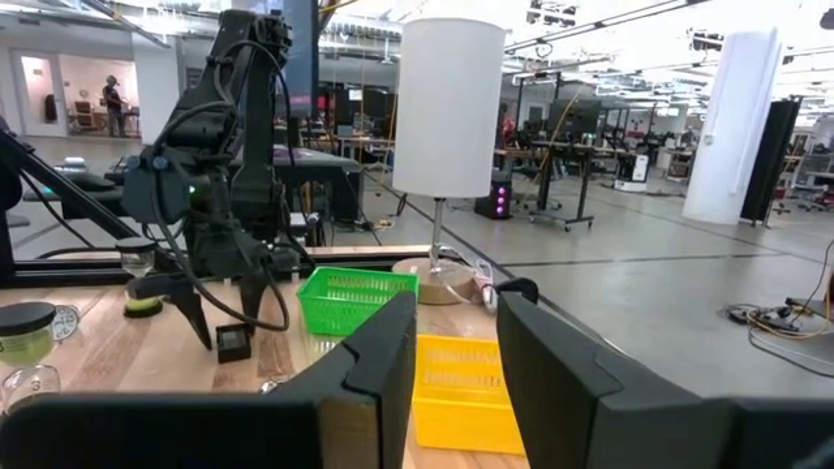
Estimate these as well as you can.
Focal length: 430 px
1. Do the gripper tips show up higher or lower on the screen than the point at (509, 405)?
Higher.
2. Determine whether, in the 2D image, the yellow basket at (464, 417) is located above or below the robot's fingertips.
Below.
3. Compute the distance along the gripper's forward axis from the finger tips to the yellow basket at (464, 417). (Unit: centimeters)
About 18.3 centimeters.
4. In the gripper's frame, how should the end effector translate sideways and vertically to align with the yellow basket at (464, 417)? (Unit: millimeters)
28 millimeters to the right / 209 millimeters down.
